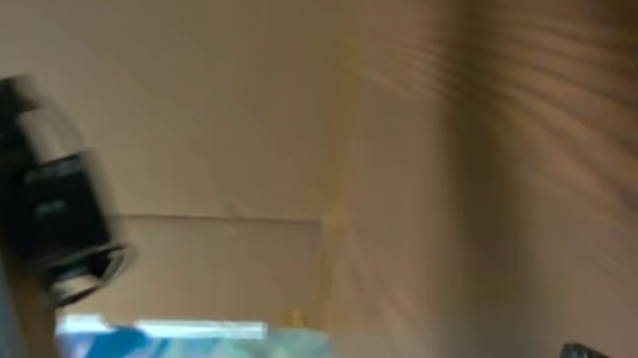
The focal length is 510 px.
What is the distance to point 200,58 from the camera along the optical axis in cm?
76.8

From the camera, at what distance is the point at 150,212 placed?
0.829 m

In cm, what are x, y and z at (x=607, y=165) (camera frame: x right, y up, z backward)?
(12.1, 0.5, -22.5)

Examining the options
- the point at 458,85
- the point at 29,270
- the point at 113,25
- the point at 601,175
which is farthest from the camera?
the point at 113,25

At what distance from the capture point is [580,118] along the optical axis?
0.245m

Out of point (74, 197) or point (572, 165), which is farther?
point (74, 197)

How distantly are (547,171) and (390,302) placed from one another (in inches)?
11.24

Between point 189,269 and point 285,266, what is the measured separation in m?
0.167

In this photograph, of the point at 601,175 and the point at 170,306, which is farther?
the point at 170,306

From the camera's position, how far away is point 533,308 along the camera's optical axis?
0.888ft

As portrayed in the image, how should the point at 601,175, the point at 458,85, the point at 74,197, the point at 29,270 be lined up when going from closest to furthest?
1. the point at 601,175
2. the point at 29,270
3. the point at 74,197
4. the point at 458,85

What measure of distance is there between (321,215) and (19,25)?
1.788 feet

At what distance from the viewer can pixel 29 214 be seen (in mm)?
278

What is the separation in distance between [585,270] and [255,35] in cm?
62.6

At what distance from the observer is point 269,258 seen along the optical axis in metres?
0.870

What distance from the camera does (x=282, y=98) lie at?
79.2cm

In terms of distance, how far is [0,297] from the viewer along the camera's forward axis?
22.9 centimetres

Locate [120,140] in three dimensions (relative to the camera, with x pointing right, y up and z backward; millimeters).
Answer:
(-316, 61, -792)

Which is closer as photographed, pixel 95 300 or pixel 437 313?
pixel 437 313

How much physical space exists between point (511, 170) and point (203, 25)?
1.897 ft

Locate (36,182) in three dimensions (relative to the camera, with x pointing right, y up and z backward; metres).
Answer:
(-0.168, -0.002, -0.290)

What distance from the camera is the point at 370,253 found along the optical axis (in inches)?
23.70

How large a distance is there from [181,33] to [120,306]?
18.88 inches
